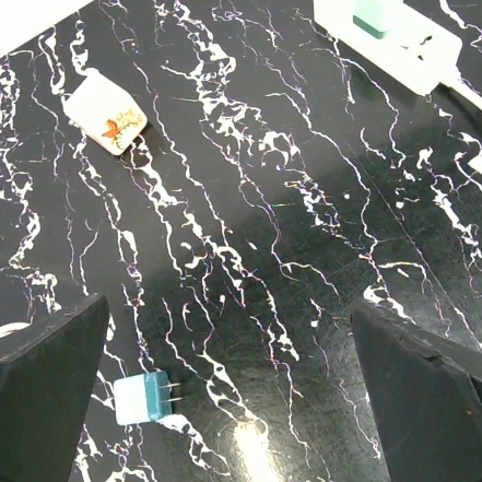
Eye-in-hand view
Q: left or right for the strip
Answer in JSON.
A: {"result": "right"}
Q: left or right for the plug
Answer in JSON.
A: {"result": "right"}
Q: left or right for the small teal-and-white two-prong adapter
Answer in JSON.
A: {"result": "left"}
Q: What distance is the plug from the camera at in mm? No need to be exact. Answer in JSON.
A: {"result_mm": 384}
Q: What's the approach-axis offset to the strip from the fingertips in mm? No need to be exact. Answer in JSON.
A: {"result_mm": 320}
